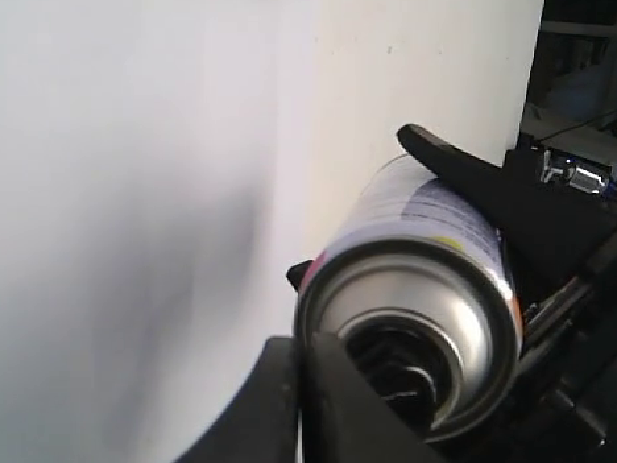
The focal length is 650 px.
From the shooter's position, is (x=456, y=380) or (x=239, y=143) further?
(x=239, y=143)

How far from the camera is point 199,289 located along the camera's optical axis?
0.275m

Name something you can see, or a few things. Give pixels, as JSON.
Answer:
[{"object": "black nozzle", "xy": [405, 368]}]

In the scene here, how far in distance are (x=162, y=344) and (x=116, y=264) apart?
0.159 ft

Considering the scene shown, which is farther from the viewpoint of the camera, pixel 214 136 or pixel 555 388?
pixel 214 136

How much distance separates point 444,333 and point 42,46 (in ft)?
0.443

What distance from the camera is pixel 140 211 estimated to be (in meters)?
0.233

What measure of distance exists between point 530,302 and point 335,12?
175mm

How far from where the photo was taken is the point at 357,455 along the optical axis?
0.250 ft

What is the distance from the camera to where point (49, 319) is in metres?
0.208

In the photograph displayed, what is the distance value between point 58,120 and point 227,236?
0.104 metres

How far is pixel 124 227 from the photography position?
228 mm

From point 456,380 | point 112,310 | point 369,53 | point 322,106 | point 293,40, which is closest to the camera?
point 456,380

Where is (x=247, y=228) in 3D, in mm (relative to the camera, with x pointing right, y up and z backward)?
(-28, 1, -295)

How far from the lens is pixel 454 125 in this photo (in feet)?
1.718

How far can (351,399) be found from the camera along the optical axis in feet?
0.302

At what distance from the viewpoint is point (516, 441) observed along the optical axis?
197mm

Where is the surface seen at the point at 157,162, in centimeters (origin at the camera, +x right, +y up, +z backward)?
(-5.5, 2.5, -23.5)
